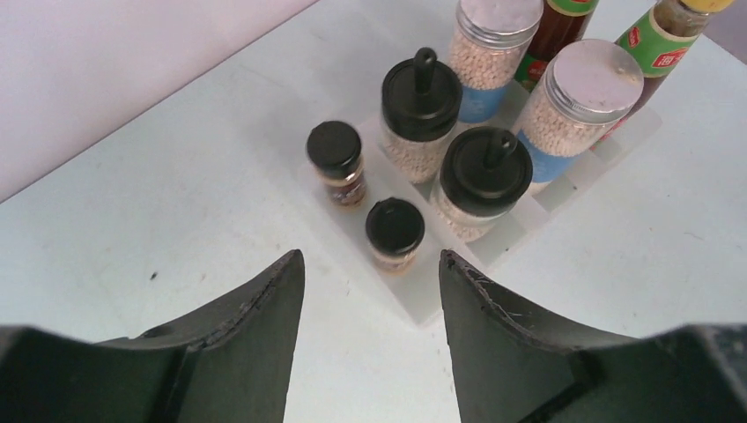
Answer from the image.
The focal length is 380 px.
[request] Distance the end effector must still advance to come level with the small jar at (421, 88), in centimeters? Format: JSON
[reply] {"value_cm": 16.3}
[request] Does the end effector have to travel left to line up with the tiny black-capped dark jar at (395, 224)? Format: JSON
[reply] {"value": false}
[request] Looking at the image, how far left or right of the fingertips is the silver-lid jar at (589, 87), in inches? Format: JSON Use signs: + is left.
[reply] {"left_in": -5.4}
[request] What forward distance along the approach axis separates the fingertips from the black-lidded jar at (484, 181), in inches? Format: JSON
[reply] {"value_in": 4.0}
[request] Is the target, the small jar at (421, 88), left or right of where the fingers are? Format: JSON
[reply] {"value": "right"}
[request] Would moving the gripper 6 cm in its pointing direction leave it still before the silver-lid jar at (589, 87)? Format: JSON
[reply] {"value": true}
